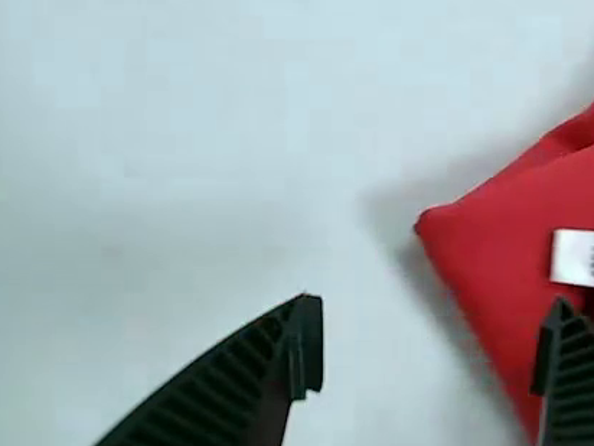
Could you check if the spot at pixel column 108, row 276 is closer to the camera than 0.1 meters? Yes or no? no
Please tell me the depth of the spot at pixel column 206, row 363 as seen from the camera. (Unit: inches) 4.3 inches from the camera.
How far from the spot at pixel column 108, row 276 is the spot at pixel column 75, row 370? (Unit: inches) Just about 1.4 inches.
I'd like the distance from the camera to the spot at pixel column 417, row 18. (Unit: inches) Around 8.0 inches.
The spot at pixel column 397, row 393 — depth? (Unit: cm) It's 21.7 centimeters away.
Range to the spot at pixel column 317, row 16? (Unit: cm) It's about 20.7 centimeters away.
